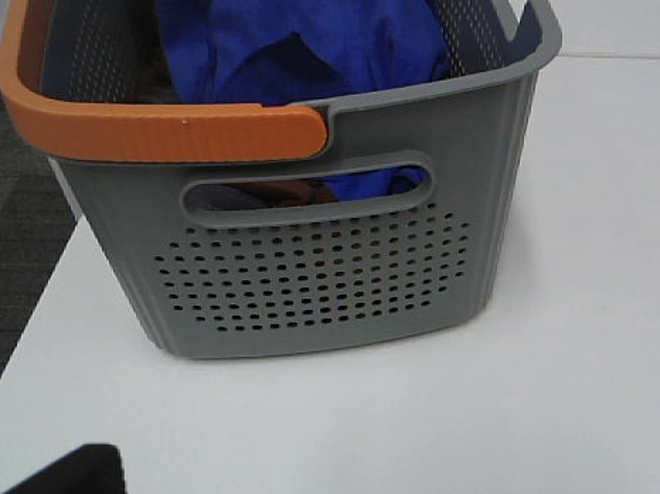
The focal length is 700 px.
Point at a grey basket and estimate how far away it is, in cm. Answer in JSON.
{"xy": [342, 275], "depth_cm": 38.8}
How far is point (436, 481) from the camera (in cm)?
38.9
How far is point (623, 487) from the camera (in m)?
0.387
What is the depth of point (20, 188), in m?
1.596
